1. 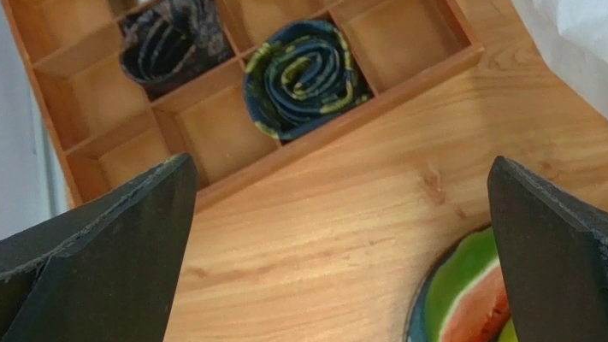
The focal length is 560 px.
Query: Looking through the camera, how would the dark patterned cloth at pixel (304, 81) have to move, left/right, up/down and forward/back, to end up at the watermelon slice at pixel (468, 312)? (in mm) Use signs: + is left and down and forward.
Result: (-116, 161, -55)
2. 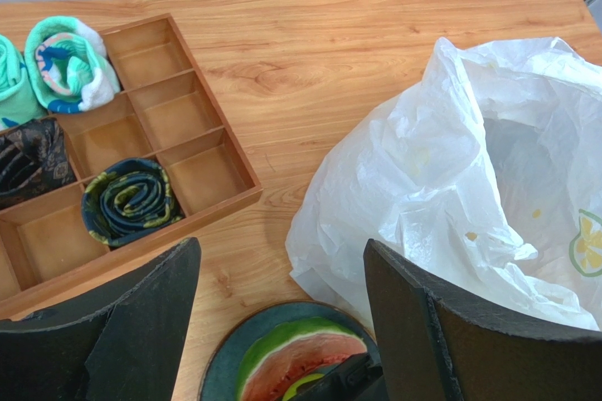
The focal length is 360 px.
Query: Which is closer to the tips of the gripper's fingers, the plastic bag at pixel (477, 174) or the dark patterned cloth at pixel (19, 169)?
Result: plastic bag
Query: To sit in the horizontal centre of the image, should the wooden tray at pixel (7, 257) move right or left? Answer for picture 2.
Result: right
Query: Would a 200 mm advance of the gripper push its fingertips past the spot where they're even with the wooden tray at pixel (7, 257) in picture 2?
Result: Yes.
